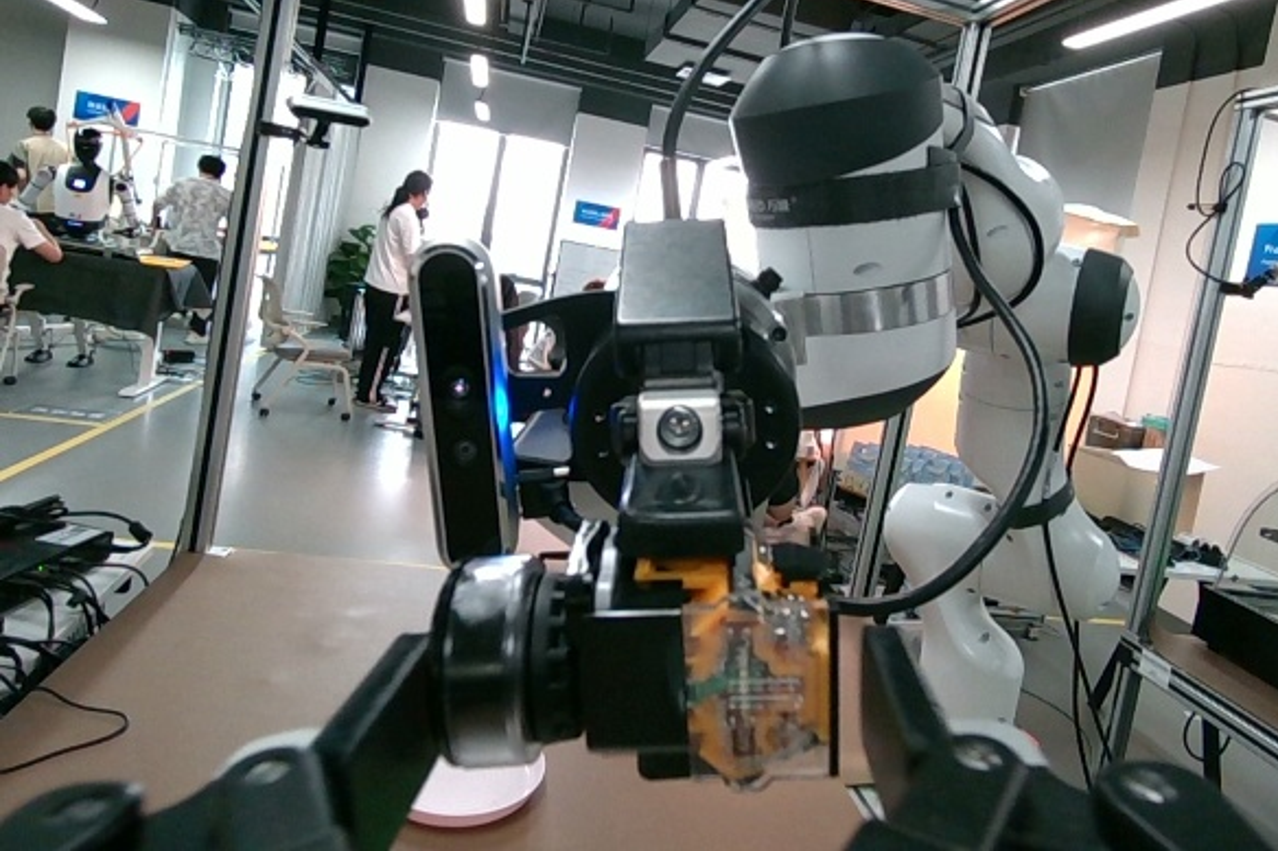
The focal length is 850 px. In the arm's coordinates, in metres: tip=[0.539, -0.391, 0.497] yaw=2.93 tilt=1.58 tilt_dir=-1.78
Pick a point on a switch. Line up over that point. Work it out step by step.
Switch: at (701, 663)
Where the gripper would land: (653, 655)
Offset right in the picture: about 0.008 m
Offset up in the picture: about -0.021 m
Picture right, in the arm's axes = (cos(yaw), sin(yaw)) = (cos(2.93), sin(2.93)) = (-0.978, 0.210)
Picture up, in the arm's axes = (-sin(yaw), cos(yaw)) = (-0.210, -0.978)
Move = offset right * picture right + offset up * picture up = 0.008 * (-0.978, 0.210) + (-0.021) * (-0.210, -0.978) = (-0.003, 0.022) m
Target = tip + move = (0.539, -0.391) + (-0.003, 0.022) = (0.536, -0.369) m
Length of the move = sqrt((-0.003)^2 + 0.022^2) = 0.022 m
Lined up already (within 0.02 m)? 0.022 >= 0.02, so no
